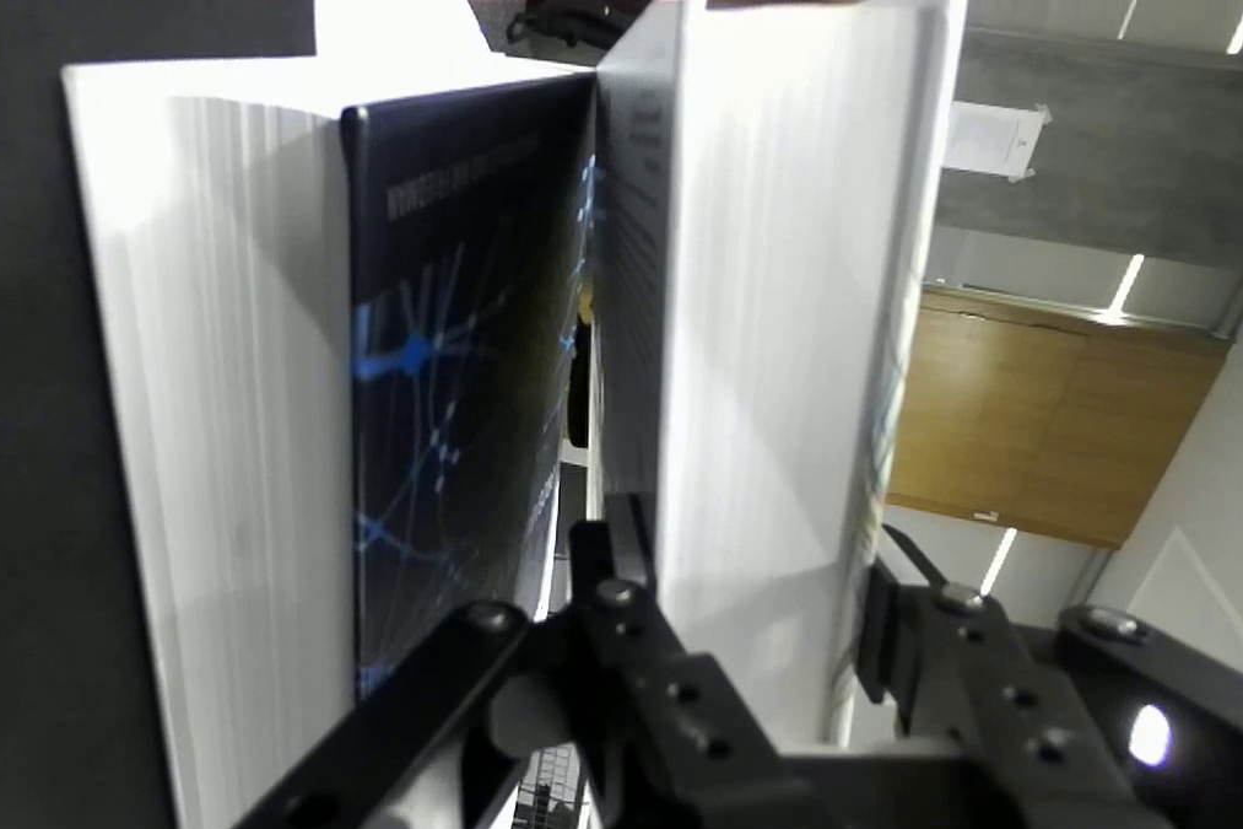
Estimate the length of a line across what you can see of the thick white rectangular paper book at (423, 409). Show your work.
Actual span: about 13.9 cm
Edge pixels: (124, 456), (908, 335)
Span in the image = sqrt((908 - 124)^2 + (456 - 335)^2) = 793 px
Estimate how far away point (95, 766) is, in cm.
16.8
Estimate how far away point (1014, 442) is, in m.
3.782
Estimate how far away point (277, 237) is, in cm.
13.4
